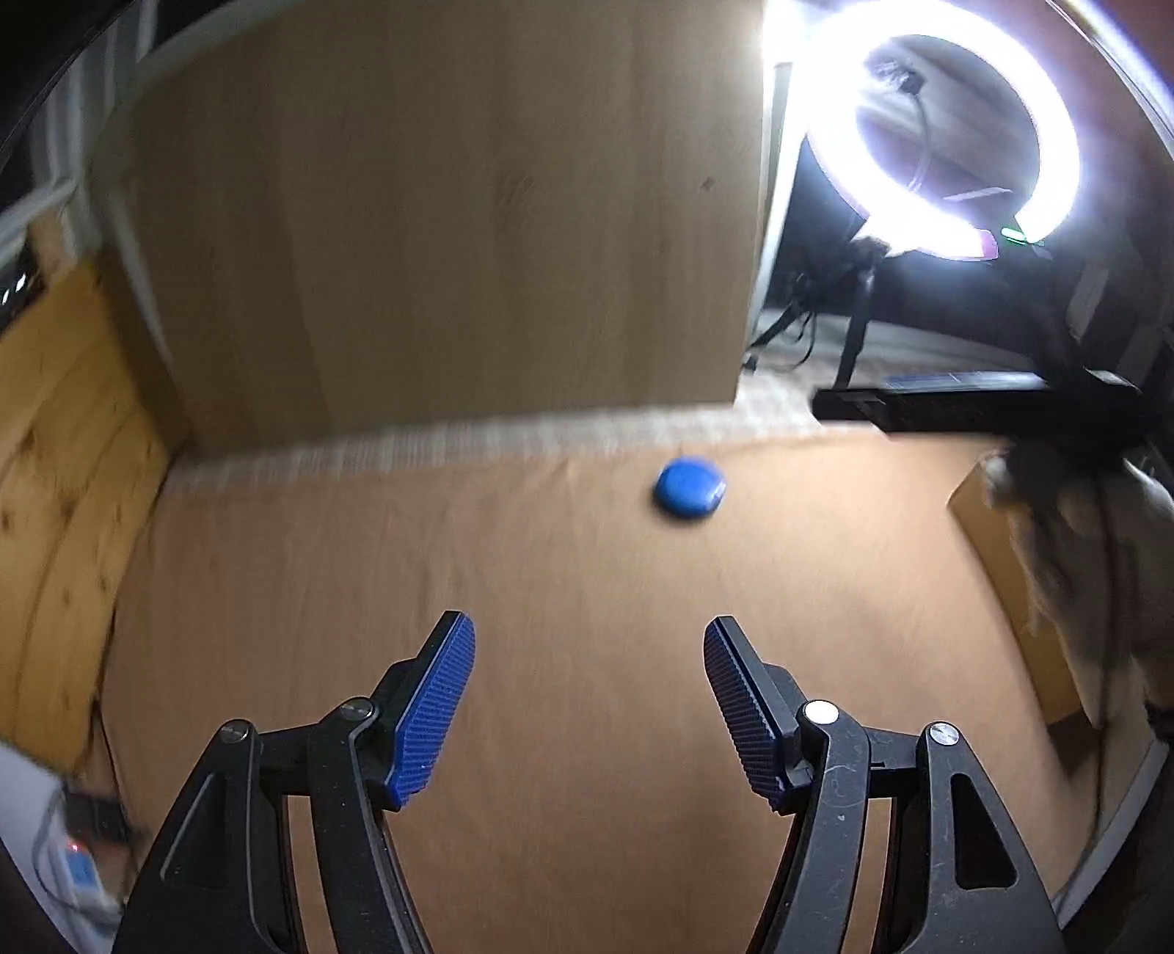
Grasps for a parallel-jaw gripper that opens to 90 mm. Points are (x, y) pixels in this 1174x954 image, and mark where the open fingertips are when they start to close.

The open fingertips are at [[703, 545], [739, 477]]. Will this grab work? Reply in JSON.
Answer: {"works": false, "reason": "slips"}

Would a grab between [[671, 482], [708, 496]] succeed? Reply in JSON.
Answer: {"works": false, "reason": "too_narrow"}

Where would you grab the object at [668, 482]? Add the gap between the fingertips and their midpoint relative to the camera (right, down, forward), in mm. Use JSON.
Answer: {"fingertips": [[642, 478], [733, 506]], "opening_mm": 73, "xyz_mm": [76, -5, 338]}

